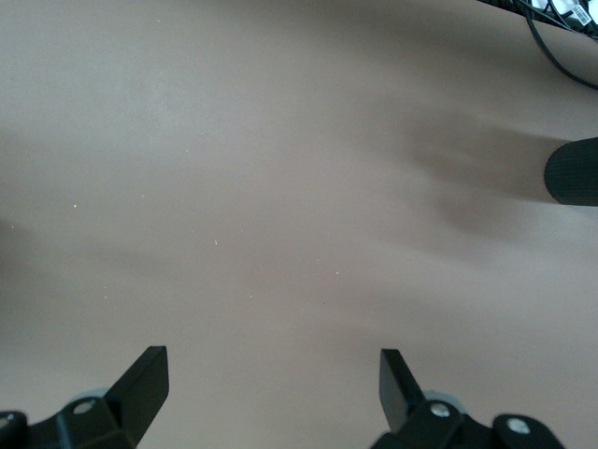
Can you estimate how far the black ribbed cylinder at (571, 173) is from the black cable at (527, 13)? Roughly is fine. 24 centimetres
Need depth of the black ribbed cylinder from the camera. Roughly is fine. 48 centimetres
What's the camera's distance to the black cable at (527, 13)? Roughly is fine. 52 centimetres
